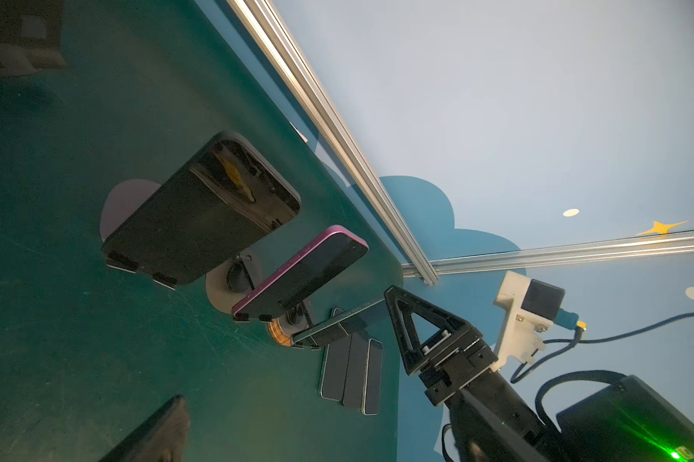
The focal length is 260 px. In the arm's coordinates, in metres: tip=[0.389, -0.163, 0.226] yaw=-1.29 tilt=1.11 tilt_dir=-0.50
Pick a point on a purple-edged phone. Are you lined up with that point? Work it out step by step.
Purple-edged phone: pixel (337, 247)
Spot straight below the gripper: (104, 359)
Offset right in the image ≈ 0.114 m
Offset up in the image ≈ 0.087 m
Image right, in the arm's axes = (cos(yaw), sin(yaw)) = (cos(-1.29), sin(-1.29)) = (0.277, -0.961)
Image up, in the arm's axes = (-sin(yaw), cos(yaw)) = (0.961, 0.277)
Move = offset right * image right + offset up * image up = 0.114 * (0.277, -0.961) + 0.087 * (0.961, 0.277) = (0.115, -0.085) m
Target = tip + move = (0.389, -0.163) + (0.115, -0.085) = (0.504, -0.248) m
Length of the move = sqrt(0.115^2 + (-0.085)^2) = 0.143 m
Lined up (within 0.02 m)? 0.143 >= 0.02, so no
